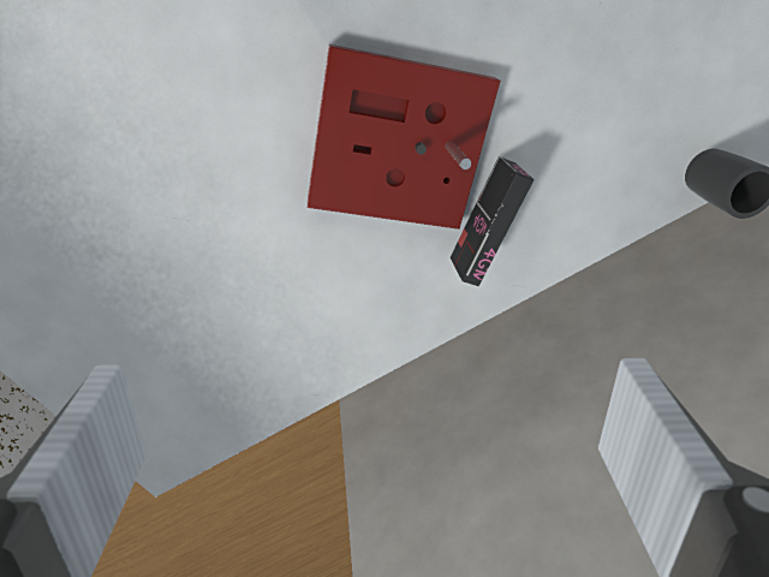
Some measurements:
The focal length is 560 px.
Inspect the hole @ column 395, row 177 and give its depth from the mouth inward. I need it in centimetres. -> 0.4
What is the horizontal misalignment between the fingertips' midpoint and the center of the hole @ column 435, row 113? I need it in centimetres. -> 6.3
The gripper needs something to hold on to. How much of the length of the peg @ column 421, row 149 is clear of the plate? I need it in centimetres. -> 0.6
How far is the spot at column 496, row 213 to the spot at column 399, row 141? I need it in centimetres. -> 7.3
